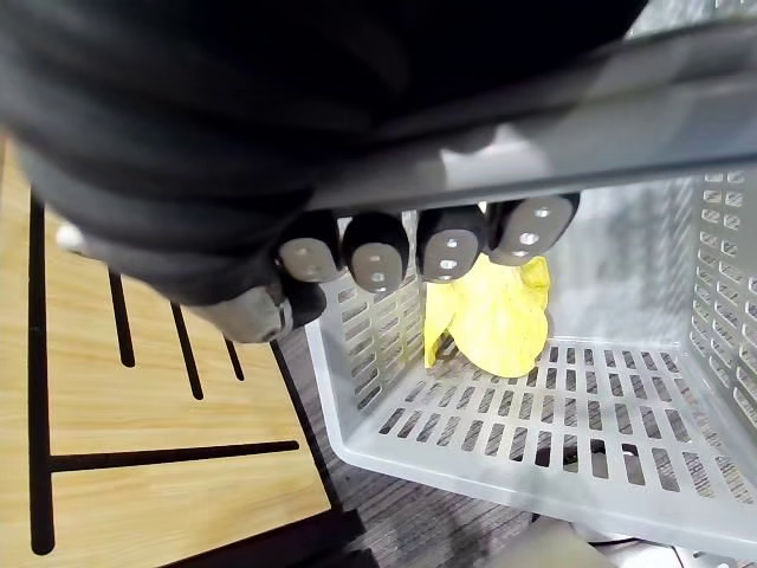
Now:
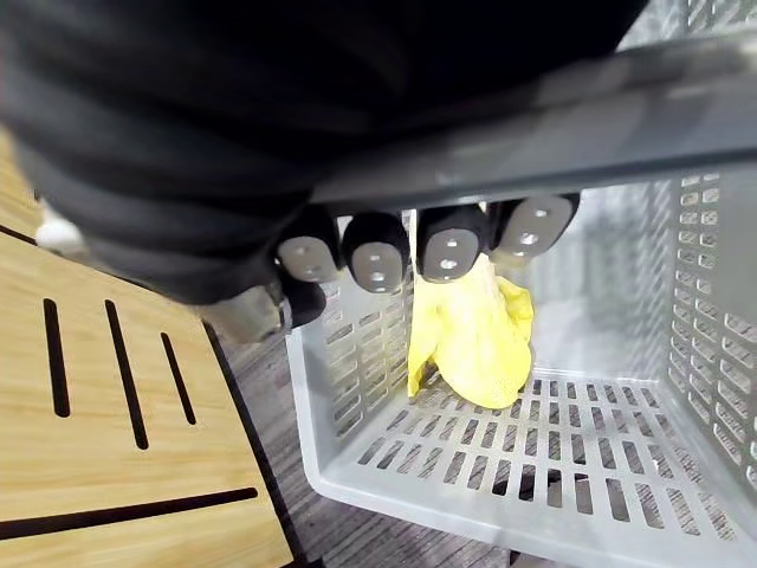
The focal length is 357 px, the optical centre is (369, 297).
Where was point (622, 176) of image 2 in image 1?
on the gripper
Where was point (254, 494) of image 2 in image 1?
[296, 446]
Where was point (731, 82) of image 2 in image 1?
on the gripper
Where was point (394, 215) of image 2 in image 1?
on the gripper
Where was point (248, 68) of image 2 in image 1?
on the gripper
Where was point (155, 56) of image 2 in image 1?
on the gripper
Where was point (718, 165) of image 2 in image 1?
on the gripper
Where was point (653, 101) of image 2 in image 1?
on the gripper
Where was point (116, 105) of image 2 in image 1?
on the gripper
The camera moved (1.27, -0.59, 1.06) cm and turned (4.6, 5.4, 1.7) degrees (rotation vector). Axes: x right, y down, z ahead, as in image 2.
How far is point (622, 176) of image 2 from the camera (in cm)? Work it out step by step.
In image 1: it moves with the camera, so can't triangulate
Depth by eye ≈ 6.3 cm
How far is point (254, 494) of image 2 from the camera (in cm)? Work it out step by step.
In image 1: (296, 446)
Lens distortion: small
Without the rotation = (296, 446) rotated by (-4.6, -5.4, -1.7) degrees = (262, 488)
Disparity in x = 262 - 254 = 8 px, too small to triangulate
Depth by eye ≈ 78.2 cm
